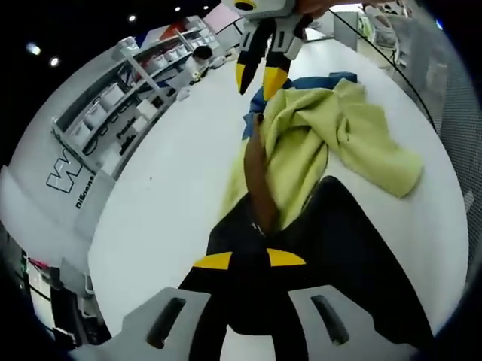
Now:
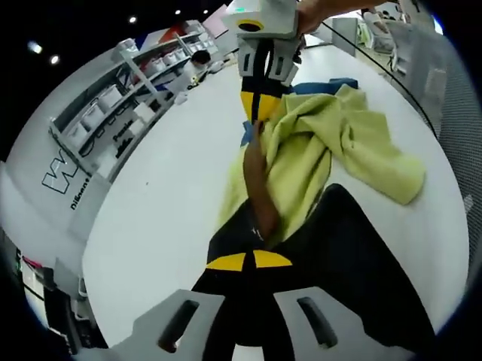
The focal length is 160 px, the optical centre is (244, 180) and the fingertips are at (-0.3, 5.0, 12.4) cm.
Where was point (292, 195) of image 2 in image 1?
[290, 187]
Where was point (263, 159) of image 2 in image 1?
[262, 151]
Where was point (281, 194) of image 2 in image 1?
[278, 186]
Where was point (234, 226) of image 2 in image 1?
[233, 220]
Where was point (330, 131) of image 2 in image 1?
[327, 125]
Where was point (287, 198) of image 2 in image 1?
[284, 191]
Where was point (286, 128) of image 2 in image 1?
[284, 122]
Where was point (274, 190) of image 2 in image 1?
[272, 183]
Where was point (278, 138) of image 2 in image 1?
[276, 131]
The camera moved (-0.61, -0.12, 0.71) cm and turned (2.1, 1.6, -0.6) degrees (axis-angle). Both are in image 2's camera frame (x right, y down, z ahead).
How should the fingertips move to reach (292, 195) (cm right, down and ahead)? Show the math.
In image 1: (290, 187)
Lens distortion: small
Corrected for the turn = (290, 187) rotated by (-2.1, -1.6, 0.6) degrees = (285, 193)
Shift in x = 285 - 292 = -7 px, too small to triangulate
Depth by eye ~ 15.3 cm
Right of the camera ~ 4.8 cm
Down from the camera ~ 1.5 cm
From the fingertips = (right, down, depth) - fingertips = (4.8, 1.5, 15.3) - (-0.3, 5.0, 12.4) = (5.1, -3.5, 2.9) cm
If I closed now, would that point be between the fingertips? no
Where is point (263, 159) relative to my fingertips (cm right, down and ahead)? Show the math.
In image 1: (262, 151)
Lens distortion: small
Corrected for the turn = (262, 151) rotated by (-2.1, -1.6, 0.6) degrees = (258, 157)
Shift in x = 258 - 263 = -5 px, too small to triangulate
Depth by eye ~ 18.1 cm
Right of the camera = (x - centre x) * depth / focal length = (263 - 244) * 18.1 / 160 = 2.1 cm
Down from the camera = (y - centre y) * depth / focal length = (159 - 180) * 18.1 / 160 = -2.4 cm
From the fingertips = (right, down, depth) - fingertips = (2.1, -2.4, 18.1) - (-0.3, 5.0, 12.4) = (2.4, -7.4, 5.7) cm
If I closed now, would that point be between the fingertips? no
